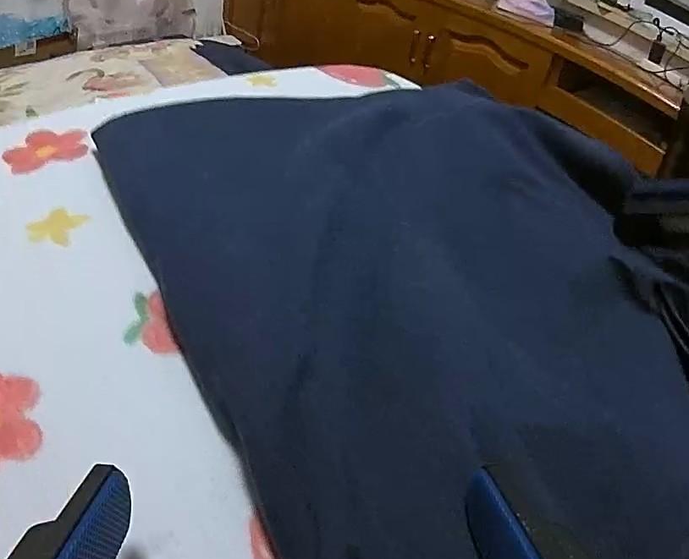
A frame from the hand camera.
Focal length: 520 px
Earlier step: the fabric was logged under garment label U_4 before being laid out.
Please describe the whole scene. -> A large dark navy cloth item is spread over a white surface printed with red and yellow flowers. Behind it is a brown wooden cabinet with some items and cables on top. Two gripper fingers with blue pads show at the bottom of the view.
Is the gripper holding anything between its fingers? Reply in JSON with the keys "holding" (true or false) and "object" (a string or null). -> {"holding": false, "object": null}
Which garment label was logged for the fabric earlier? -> The fabric was logged under garment label U_4.
checking depth order, the dark navy garment located at 421,315 or the wooden cabinet located at 396,27 nearer the camera? -> dark navy garment
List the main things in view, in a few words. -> Dark cloth, patterned bedding, wooden cabinet, cables, gripper fingers
